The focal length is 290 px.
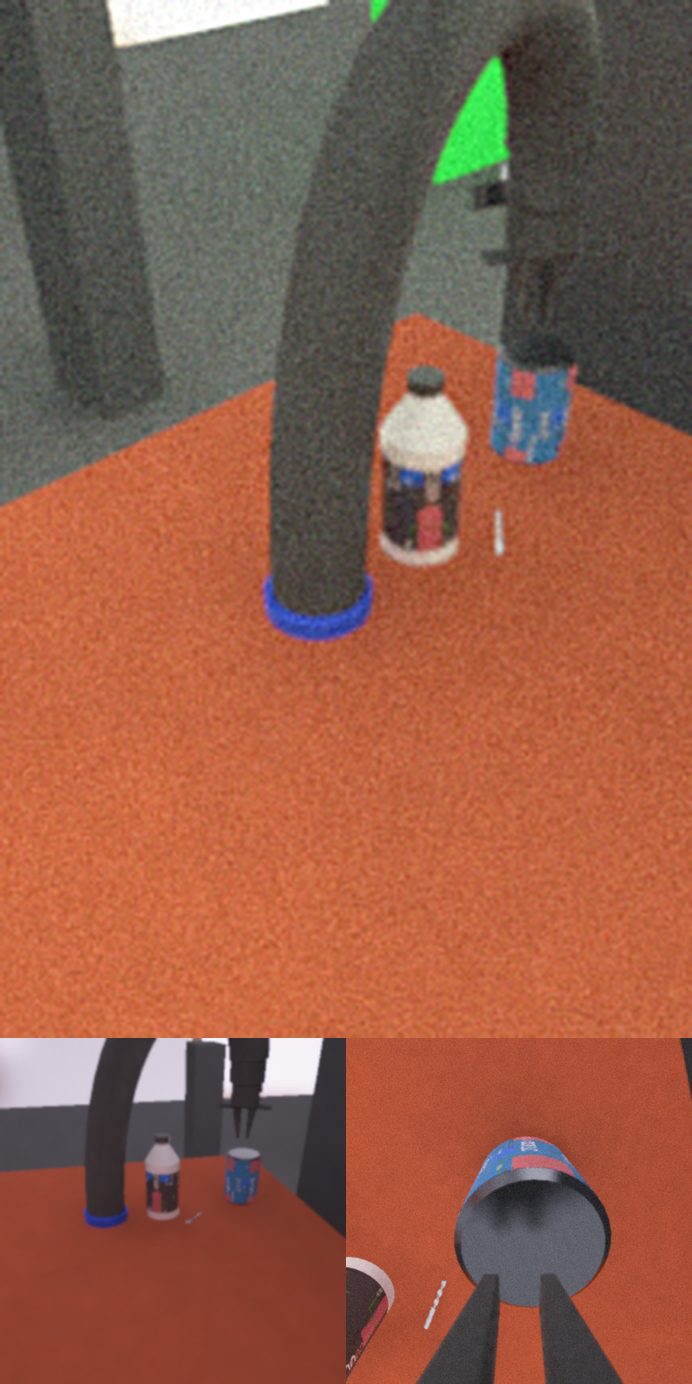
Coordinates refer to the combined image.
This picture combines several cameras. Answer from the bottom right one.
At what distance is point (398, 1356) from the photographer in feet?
0.990

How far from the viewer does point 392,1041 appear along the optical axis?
0.198 m

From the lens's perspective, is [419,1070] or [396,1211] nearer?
[419,1070]

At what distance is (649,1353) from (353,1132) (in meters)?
0.350

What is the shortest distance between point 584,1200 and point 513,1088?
0.403ft

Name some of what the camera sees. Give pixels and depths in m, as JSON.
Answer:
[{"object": "can", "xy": [531, 1223], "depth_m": 0.127}]

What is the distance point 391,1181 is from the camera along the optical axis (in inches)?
9.16

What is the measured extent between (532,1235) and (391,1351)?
26.0 centimetres

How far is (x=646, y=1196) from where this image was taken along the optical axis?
0.239 m

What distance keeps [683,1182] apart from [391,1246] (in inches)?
9.96

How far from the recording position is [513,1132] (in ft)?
0.722

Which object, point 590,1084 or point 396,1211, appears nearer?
point 590,1084

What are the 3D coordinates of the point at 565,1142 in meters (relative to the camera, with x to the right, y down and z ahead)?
(0.035, -0.052, 0.223)

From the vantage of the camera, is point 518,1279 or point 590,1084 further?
point 590,1084

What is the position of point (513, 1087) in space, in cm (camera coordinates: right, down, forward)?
(-0.4, -8.7, 20.9)

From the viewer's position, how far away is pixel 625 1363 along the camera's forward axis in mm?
309

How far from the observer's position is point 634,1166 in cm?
23.0

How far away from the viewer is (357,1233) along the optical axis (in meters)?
0.249
